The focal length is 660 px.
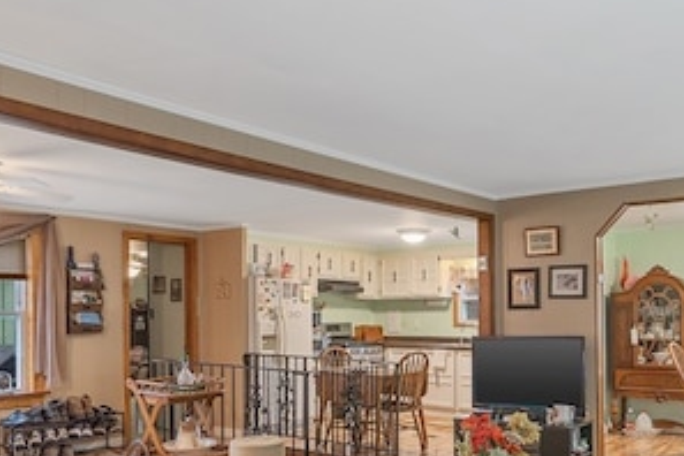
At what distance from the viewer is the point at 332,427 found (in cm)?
581

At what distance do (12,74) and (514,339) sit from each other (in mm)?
3526

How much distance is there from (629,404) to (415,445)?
2.53 metres

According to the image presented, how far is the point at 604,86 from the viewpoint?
2.84 meters

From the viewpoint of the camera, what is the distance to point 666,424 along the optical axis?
21.7 feet

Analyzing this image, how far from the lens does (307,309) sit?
310 inches

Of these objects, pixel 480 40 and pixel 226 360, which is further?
pixel 226 360

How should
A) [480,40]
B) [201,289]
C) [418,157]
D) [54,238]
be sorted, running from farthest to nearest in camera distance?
1. [201,289]
2. [54,238]
3. [418,157]
4. [480,40]

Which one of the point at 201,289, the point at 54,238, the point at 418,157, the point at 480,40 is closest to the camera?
the point at 480,40

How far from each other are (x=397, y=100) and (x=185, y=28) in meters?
1.05

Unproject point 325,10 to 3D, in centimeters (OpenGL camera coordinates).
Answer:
(-4, 68, -224)

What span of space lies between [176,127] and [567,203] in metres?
3.18

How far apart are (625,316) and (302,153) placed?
4.65 metres

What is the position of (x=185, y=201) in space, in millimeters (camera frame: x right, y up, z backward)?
(-1337, 196, -6044)

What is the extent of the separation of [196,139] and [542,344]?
9.24 ft

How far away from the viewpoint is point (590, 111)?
126 inches

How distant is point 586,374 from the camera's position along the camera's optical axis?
4723 millimetres

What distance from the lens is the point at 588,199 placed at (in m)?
5.03

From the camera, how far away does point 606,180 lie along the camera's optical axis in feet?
15.8

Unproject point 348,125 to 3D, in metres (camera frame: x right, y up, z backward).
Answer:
(0.05, 0.52, -3.55)

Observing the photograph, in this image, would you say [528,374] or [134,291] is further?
[134,291]

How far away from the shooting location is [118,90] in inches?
121

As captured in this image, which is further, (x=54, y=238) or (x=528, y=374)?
(x=54, y=238)
